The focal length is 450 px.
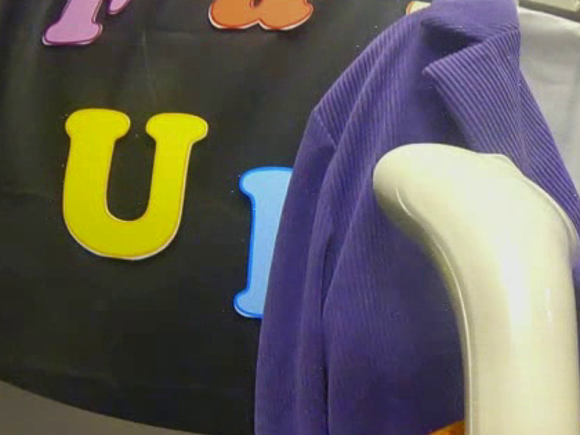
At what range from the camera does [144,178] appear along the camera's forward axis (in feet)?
2.827

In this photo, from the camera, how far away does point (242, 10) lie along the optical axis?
886mm

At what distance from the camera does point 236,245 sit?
2.808 feet

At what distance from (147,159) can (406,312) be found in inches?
29.20

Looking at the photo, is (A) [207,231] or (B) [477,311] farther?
(A) [207,231]

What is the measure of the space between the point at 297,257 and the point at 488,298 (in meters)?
0.177

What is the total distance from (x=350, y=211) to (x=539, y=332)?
17.0 cm

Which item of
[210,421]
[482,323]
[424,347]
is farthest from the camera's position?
[210,421]

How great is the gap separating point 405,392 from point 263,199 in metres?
0.648

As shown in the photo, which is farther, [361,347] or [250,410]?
[250,410]

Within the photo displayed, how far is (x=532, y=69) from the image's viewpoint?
25.5 centimetres

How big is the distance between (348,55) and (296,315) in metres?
0.739

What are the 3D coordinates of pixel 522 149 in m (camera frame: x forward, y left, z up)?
(0.223, -0.125, 0.045)

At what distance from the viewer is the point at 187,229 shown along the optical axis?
2.819 ft

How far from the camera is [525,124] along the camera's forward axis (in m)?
0.231

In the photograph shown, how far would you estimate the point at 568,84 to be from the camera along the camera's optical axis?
0.254m

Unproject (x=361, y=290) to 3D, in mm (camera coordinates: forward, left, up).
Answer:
(247, -38, -46)

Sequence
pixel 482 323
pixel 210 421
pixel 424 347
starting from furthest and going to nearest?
pixel 210 421 → pixel 424 347 → pixel 482 323

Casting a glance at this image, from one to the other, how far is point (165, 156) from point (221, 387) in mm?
497

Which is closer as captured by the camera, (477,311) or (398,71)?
(477,311)

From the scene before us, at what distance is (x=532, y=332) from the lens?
0.098m

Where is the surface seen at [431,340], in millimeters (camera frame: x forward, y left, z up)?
(237, -75, -80)

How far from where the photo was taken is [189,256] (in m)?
0.856
